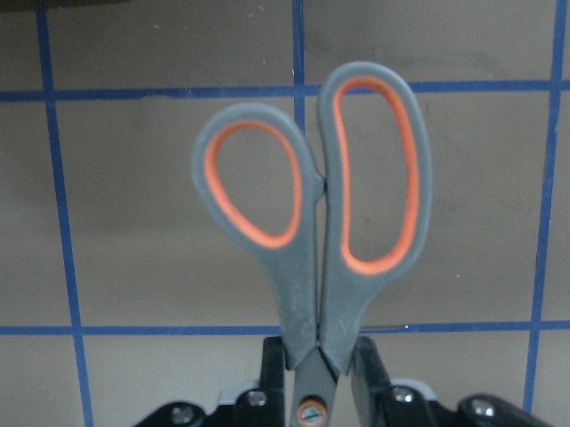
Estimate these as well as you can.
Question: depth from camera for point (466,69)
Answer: 0.379 metres

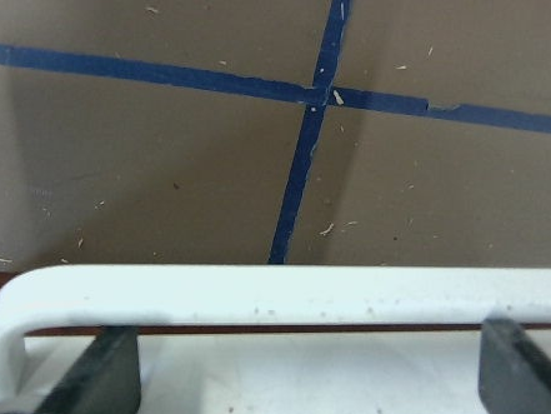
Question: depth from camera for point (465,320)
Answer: 0.148 metres

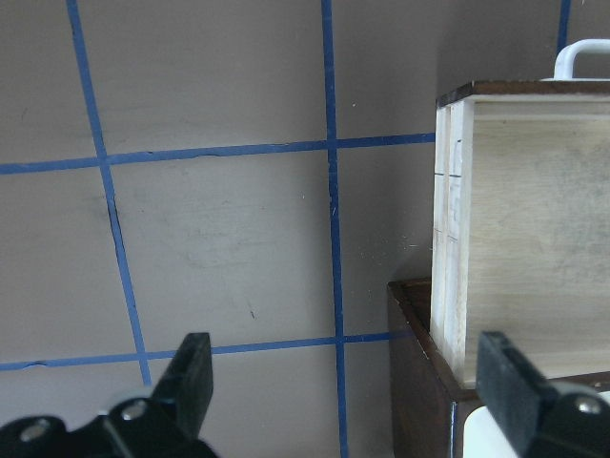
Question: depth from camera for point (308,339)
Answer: 0.529 metres

